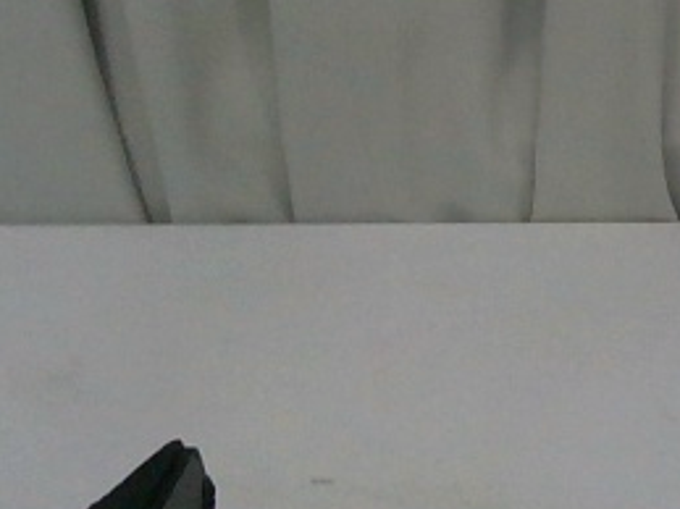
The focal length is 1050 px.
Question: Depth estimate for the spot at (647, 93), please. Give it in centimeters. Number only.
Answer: 52.1

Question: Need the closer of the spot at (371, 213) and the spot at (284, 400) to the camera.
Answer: spot at (284, 400)

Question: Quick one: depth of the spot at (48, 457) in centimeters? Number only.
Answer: 50.3

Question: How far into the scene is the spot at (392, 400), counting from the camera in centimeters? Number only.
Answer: 50.4

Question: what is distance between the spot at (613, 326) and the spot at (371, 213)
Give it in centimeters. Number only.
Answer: 16.4

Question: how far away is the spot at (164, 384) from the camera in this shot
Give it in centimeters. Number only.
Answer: 52.6

